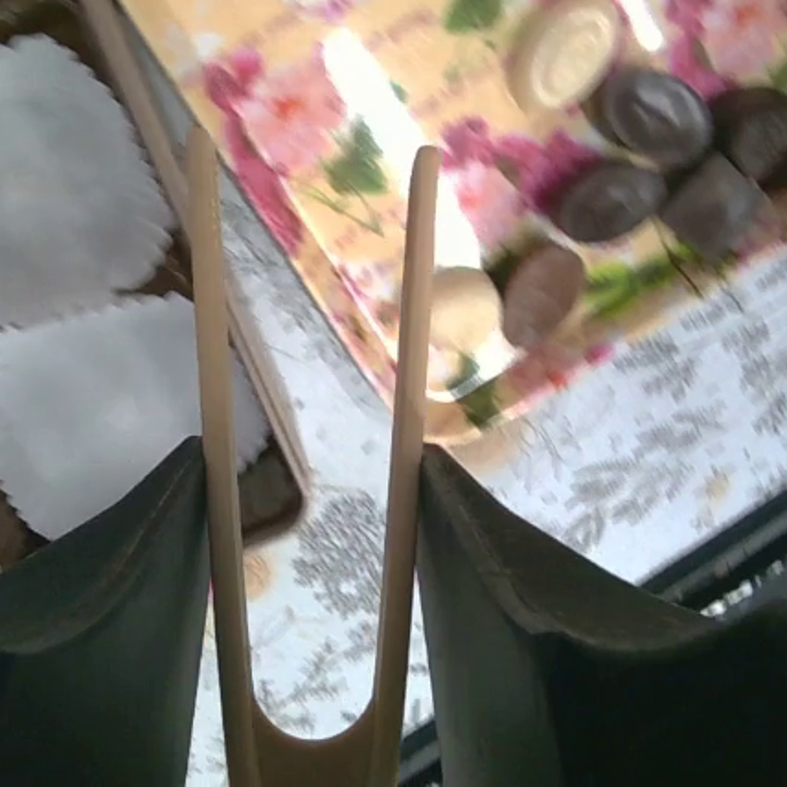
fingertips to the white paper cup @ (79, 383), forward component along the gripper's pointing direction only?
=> Looks like 80 mm.
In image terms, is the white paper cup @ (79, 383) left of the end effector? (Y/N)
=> Y.
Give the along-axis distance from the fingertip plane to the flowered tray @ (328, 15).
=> Around 147 mm to go.
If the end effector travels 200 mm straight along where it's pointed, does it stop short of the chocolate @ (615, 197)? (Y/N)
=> N.
